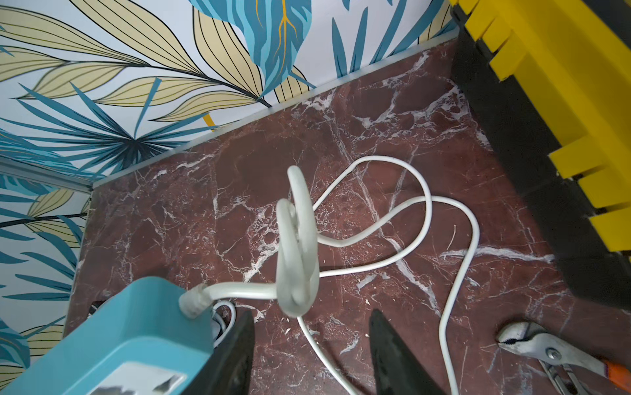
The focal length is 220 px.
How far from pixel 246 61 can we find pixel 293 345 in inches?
18.28

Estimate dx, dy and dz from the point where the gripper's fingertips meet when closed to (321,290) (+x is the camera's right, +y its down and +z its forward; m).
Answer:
(0.018, 0.091, 0.254)

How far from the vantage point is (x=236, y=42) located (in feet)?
1.259

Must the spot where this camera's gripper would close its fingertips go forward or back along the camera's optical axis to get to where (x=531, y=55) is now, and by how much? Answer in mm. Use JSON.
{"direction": "forward", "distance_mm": 91}

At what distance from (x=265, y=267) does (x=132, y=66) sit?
1.351 ft

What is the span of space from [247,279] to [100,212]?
0.536 meters

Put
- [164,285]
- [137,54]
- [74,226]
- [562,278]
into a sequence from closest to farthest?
[164,285] → [562,278] → [137,54] → [74,226]

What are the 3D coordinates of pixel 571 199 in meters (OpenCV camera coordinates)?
(0.216, 0.004, 0.182)

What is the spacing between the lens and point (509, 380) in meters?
0.250

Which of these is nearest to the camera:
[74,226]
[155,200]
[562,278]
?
[562,278]

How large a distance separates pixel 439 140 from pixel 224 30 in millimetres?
384

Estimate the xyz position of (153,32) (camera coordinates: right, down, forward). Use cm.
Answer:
(-25.0, -24.0, 35.2)

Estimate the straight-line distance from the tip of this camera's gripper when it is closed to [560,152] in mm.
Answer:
230

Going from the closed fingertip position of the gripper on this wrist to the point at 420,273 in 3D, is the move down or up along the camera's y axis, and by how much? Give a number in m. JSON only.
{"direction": "down", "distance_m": 0.052}

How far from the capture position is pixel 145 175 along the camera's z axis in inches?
23.25

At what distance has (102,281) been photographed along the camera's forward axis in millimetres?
542

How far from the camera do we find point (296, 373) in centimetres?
33.1

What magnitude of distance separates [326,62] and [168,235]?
48.7cm

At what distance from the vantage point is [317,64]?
0.438m

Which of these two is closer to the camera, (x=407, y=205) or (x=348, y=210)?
(x=407, y=205)

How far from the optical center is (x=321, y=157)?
1.354ft

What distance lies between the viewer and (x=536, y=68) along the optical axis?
185mm

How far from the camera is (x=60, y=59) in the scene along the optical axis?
0.370m

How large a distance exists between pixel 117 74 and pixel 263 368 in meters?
0.542

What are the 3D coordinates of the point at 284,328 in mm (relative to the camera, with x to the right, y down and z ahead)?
(-41, 200, 355)

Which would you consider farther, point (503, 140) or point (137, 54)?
point (137, 54)

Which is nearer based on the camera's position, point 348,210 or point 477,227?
point 477,227
